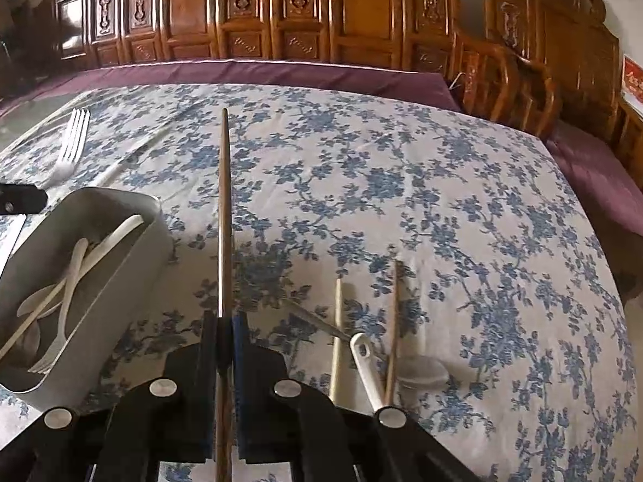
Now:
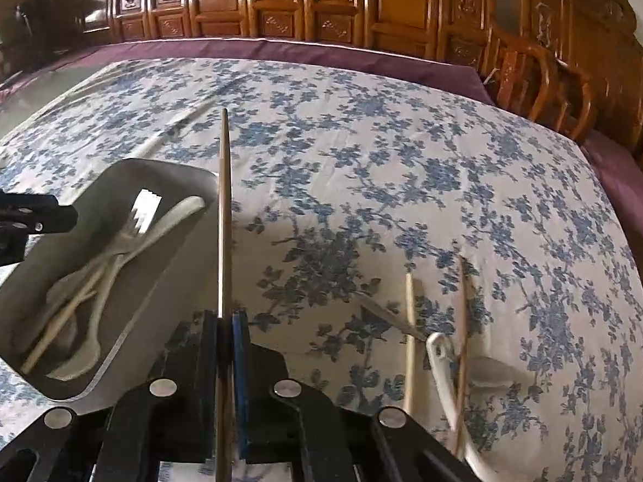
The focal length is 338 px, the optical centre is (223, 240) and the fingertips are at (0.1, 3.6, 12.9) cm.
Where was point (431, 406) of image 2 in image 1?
[357, 403]
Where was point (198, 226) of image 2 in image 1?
[140, 240]
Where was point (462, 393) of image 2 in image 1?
[391, 390]
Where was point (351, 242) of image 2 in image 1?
[285, 253]
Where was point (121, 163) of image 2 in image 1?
[79, 192]
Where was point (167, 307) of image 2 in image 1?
[116, 314]
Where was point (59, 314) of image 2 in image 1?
[23, 323]
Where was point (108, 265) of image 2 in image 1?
[68, 280]
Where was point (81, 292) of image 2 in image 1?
[43, 303]
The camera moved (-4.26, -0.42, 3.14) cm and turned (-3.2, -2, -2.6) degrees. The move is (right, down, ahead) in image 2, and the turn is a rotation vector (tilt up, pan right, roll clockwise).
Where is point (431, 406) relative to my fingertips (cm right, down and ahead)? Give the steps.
Same point in image 1: (357, 403)
Lens distortion: too large to triangulate
Estimated depth ≈ 17.3 cm
Right of the camera ≈ 13.8 cm
Down from the camera ≈ 11.1 cm
From the fingertips = (right, down, depth) − fingertips = (13.8, 11.1, 17.3) − (0.1, 3.6, 12.9) = (13.7, 7.5, 4.4) cm
Would the fingertips close on that exact spot? no
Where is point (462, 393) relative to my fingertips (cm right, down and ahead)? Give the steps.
Same point in image 1: (391, 390)
Lens distortion: too large to triangulate
Estimated depth ≈ 16.9 cm
Right of the camera ≈ 16.3 cm
Down from the camera ≈ 10.4 cm
From the fingertips = (right, down, depth) − fingertips = (16.3, 10.4, 16.9) − (0.1, 3.6, 12.9) = (16.2, 6.8, 4.0) cm
Would the fingertips close on that exact spot? no
